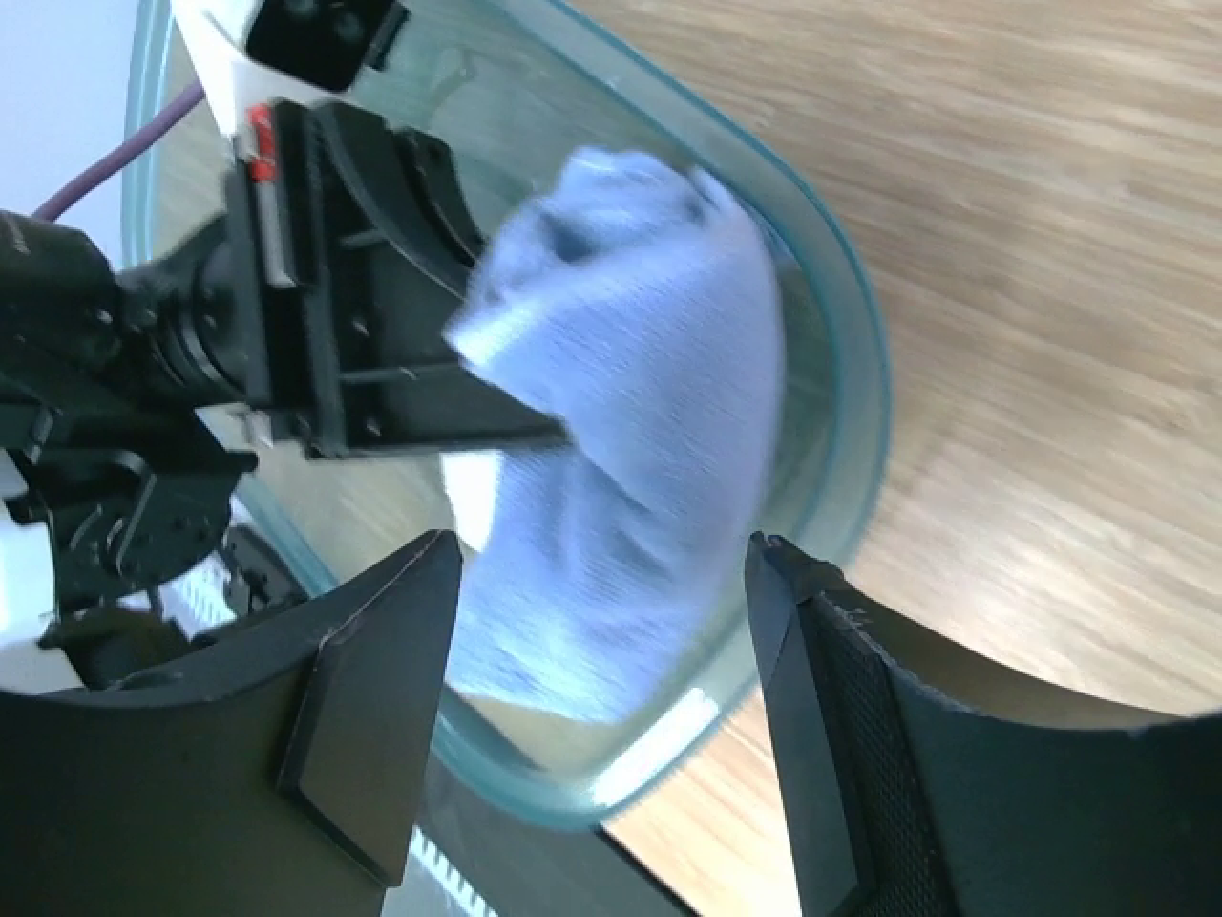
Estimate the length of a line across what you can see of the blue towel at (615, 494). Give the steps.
True size ~ 14.8 cm
Opposite edges: (615, 153), (615, 721)
Size in pixels = 721 - 153 = 568 px
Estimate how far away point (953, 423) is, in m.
0.229
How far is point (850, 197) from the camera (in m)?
0.234
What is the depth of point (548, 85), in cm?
29.4
